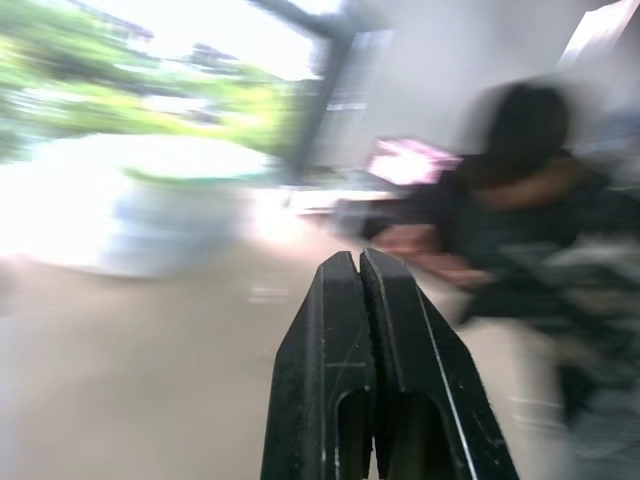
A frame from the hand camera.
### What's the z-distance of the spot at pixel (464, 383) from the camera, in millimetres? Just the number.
60

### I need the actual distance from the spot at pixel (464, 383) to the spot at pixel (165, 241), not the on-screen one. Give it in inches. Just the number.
15.3

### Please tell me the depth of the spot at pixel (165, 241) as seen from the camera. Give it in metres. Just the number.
0.408

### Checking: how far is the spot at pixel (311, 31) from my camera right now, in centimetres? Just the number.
92.7

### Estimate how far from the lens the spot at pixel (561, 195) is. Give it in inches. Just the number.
33.4

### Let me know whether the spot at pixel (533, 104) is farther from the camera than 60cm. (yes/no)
Yes.

